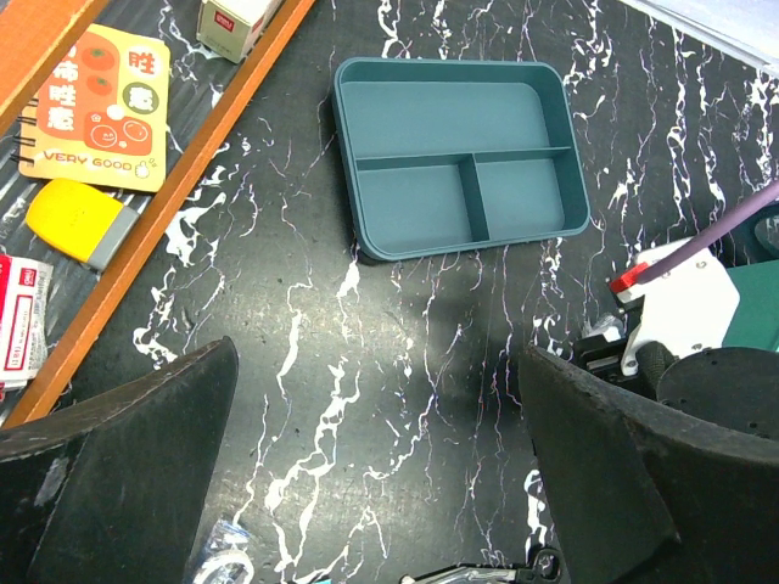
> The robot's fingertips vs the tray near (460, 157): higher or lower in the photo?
The robot's fingertips are lower in the photo.
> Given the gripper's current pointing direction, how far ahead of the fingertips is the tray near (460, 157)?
Close to 0.258 metres.
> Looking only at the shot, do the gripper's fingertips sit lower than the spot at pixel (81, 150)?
Yes.
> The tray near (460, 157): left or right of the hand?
That's right.
